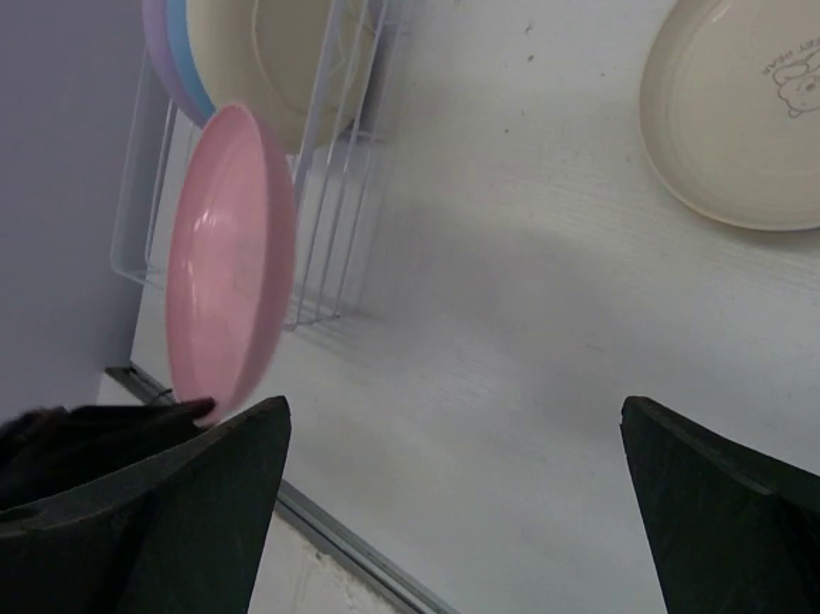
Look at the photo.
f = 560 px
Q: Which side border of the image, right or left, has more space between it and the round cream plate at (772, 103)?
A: Left.
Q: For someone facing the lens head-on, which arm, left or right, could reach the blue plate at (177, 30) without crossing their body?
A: Right.
